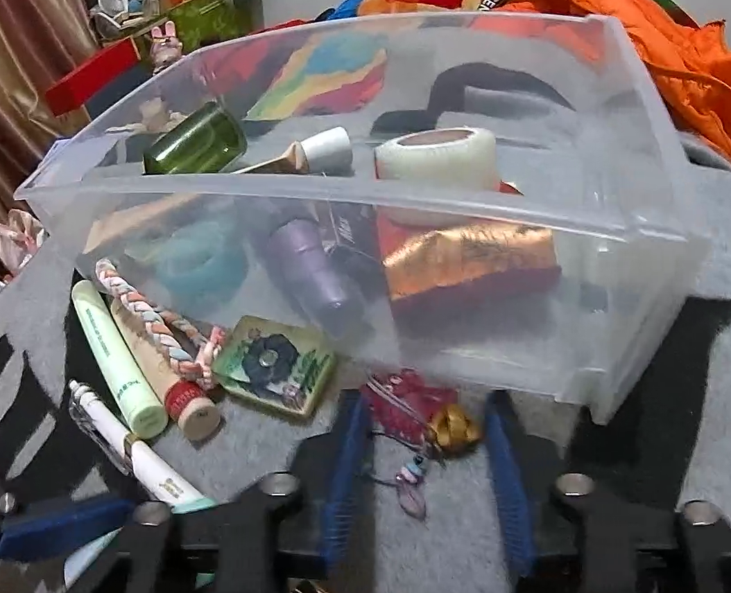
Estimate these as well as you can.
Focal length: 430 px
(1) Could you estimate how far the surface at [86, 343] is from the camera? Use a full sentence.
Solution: The camera is separated from the surface at [86, 343] by 18 cm.
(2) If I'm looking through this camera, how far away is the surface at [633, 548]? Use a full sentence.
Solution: The estimated depth of the surface at [633, 548] from the camera is 5 cm.
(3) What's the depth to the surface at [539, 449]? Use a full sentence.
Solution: The surface at [539, 449] has a depth from the camera of 9 cm.
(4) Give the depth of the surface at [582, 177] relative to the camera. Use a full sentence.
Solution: In camera coordinates, the surface at [582, 177] has a depth of 18 cm.
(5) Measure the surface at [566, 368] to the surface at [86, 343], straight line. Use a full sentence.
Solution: The real-world distance between the surface at [566, 368] and the surface at [86, 343] is approximately 20 cm.
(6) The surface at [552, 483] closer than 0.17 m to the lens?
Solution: yes
